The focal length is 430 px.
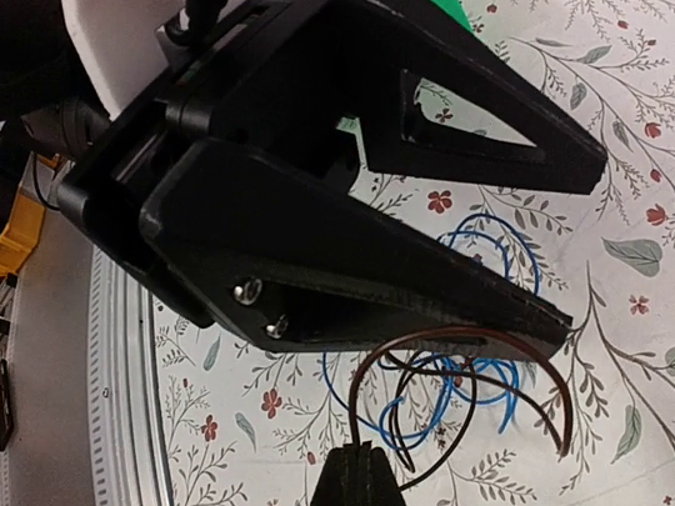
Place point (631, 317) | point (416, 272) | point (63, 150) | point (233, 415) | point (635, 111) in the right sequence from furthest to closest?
1. point (233, 415)
2. point (635, 111)
3. point (631, 317)
4. point (63, 150)
5. point (416, 272)

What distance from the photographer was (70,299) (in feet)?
1.661

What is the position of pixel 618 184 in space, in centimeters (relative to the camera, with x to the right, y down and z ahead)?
(15.2, -3.7, 19.5)

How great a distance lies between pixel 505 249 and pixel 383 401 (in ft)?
0.353

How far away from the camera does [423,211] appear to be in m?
0.259

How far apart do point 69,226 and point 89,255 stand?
15.5 centimetres

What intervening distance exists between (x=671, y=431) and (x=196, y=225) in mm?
206

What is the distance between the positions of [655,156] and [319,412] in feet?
0.808

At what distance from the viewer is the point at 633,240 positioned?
181mm

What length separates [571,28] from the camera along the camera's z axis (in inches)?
9.66

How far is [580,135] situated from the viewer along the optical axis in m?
0.091

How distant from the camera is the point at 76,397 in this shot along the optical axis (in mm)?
409

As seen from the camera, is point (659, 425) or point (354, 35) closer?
point (354, 35)

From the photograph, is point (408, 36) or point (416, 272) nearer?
point (416, 272)

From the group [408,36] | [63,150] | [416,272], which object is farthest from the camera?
[63,150]

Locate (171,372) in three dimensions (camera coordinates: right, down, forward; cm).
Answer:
(-14.0, 10.1, 33.2)

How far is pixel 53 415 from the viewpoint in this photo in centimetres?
43.3

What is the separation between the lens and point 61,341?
1.575ft

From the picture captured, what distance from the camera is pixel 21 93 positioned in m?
0.101

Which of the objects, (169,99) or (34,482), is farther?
(34,482)

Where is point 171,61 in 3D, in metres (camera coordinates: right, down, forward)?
(-0.041, -0.047, 0.093)

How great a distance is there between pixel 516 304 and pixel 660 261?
162 millimetres
